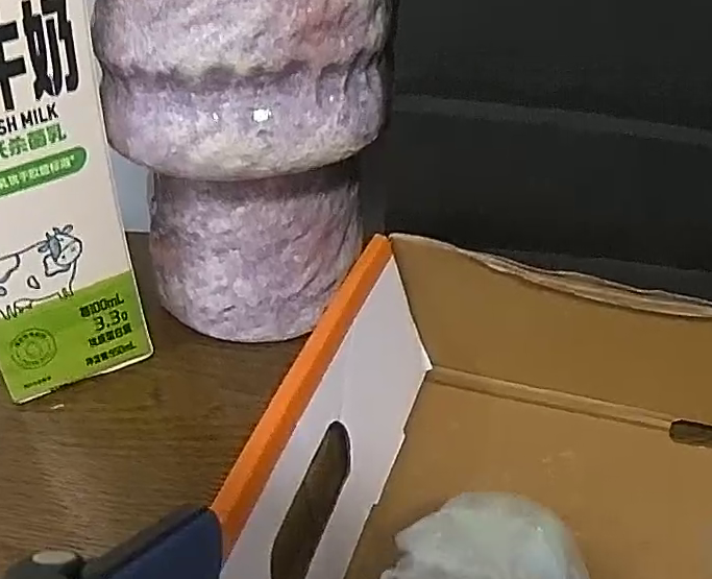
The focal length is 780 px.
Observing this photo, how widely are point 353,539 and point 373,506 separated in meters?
0.022

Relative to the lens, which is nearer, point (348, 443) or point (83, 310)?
point (348, 443)

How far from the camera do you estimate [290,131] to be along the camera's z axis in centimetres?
28.8

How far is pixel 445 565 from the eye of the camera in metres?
0.200

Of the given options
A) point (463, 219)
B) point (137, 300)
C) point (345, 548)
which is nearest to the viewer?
point (345, 548)

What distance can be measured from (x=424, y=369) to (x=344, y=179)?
0.291ft

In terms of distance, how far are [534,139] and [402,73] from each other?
0.056 meters

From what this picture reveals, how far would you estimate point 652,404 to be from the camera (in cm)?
31.1

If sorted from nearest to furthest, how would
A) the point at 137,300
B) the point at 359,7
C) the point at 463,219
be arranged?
1. the point at 359,7
2. the point at 463,219
3. the point at 137,300

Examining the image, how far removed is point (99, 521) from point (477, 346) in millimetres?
170

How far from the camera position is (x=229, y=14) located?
25.9cm

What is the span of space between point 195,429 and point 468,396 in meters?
0.117

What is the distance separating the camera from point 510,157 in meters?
0.292

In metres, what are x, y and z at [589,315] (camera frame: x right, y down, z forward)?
(0.092, 0.010, 0.297)

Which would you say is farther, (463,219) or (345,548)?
(463,219)

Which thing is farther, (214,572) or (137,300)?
(137,300)

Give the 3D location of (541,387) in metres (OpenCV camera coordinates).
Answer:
(0.079, 0.042, 0.325)

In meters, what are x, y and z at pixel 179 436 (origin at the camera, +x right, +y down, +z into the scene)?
(-0.075, 0.060, 0.317)

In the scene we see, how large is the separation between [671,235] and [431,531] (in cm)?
16.2

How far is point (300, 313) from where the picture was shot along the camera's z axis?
35.7cm

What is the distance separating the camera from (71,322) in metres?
0.322

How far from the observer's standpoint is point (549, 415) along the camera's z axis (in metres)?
0.321

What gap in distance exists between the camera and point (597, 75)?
0.878 ft
